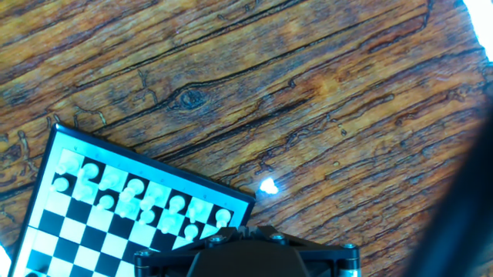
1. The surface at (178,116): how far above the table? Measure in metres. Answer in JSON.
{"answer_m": 0.000}
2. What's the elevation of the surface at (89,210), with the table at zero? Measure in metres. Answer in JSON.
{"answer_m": 0.016}
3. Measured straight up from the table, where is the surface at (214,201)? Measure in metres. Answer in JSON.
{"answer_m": 0.015}
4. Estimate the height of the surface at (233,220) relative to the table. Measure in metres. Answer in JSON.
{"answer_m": 0.015}
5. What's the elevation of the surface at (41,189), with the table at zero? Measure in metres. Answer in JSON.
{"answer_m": 0.016}
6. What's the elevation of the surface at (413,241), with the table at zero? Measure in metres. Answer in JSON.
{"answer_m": 0.000}
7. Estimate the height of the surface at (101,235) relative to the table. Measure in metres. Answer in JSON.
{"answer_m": 0.016}
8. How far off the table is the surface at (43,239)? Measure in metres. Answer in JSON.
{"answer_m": 0.016}
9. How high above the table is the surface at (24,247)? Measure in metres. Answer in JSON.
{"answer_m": 0.016}
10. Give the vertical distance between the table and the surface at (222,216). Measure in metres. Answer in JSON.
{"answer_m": 0.019}
